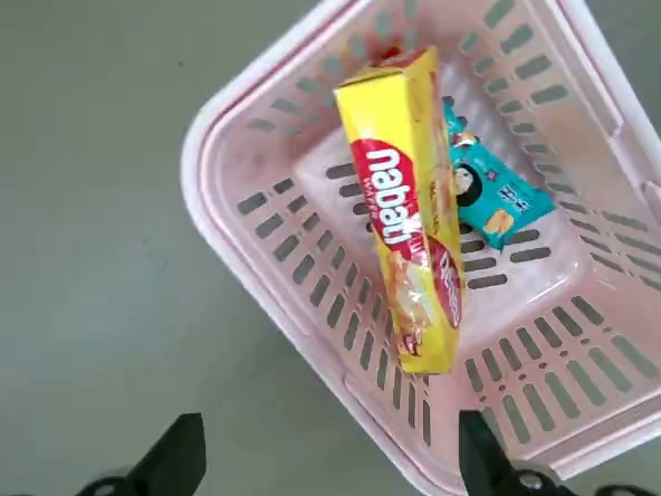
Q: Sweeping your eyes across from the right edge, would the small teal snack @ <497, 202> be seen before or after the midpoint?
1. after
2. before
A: 2
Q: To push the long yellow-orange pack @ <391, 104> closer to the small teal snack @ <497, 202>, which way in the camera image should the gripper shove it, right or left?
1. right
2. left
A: 1
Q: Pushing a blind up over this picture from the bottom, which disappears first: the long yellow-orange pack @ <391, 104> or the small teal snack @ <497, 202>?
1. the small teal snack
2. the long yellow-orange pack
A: 1
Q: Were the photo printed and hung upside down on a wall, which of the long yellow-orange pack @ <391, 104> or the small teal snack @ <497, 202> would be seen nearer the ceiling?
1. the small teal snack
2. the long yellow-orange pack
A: 1
